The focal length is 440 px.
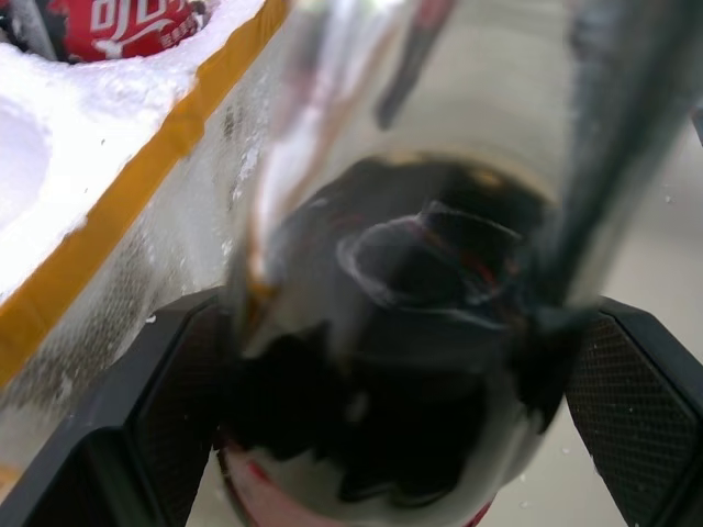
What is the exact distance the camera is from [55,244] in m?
0.08

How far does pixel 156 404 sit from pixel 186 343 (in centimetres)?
1.0

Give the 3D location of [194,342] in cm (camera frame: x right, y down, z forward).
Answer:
(-2.5, 1.2, 7.0)

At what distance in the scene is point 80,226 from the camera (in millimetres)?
84

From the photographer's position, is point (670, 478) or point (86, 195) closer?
point (670, 478)

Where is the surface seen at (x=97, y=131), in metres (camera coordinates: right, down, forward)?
(-0.060, -0.032, 0.101)

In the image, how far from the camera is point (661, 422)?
0.06 meters

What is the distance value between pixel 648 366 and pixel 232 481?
0.07m

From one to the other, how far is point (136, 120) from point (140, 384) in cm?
7.2

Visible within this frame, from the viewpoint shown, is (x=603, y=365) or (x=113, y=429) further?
(x=603, y=365)

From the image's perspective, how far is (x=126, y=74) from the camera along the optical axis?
0.11 m

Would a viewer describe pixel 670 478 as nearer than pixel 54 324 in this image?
Yes

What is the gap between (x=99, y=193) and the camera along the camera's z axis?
90 millimetres

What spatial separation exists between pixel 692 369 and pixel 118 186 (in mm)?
110

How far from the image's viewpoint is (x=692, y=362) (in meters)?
0.07

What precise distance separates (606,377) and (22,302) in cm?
10.2

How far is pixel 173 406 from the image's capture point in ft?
0.21

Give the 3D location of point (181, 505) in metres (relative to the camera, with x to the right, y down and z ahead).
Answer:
(-0.026, 0.037, 0.066)

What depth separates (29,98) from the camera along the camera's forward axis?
10.8 centimetres

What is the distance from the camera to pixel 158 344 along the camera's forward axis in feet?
0.22
